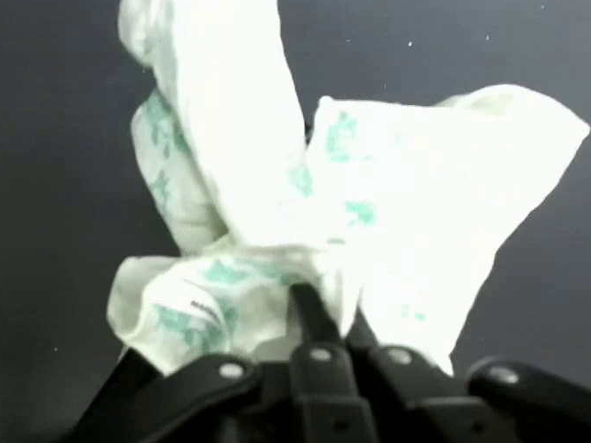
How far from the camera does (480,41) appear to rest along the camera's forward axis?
0.40 meters

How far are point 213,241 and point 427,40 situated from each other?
0.26 metres

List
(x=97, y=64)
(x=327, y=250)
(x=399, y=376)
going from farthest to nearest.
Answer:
(x=97, y=64) → (x=327, y=250) → (x=399, y=376)

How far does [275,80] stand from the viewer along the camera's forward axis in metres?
0.17

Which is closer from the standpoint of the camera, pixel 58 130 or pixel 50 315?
pixel 58 130

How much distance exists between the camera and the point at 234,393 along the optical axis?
0.367 ft

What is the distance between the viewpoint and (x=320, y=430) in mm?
96

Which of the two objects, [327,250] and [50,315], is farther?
[50,315]

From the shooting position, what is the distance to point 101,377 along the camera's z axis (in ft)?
1.32

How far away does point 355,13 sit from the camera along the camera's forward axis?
0.38 m

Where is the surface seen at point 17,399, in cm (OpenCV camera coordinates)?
(-18.2, 11.7, 39.5)

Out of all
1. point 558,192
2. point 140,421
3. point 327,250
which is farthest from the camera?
point 558,192

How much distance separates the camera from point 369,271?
0.550ft

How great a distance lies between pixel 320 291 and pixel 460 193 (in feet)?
0.14

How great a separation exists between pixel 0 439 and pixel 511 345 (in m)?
0.36

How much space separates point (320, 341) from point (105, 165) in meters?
0.27

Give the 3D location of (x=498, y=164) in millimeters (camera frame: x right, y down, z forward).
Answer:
(51, -14, 173)

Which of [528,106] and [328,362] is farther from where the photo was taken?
[528,106]

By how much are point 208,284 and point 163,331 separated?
0.02 m

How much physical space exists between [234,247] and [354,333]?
0.04 metres

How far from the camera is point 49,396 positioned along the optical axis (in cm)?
39.9

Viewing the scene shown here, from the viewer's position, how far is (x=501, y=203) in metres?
0.17

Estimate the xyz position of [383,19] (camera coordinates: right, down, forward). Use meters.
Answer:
(0.048, -0.113, 0.379)
